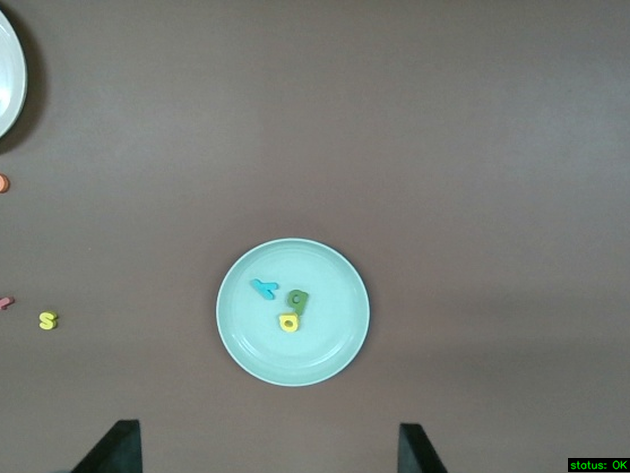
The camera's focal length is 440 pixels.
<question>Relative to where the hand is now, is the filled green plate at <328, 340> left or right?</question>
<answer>right</answer>
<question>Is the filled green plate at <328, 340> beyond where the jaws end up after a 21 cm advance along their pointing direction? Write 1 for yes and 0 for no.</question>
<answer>1</answer>
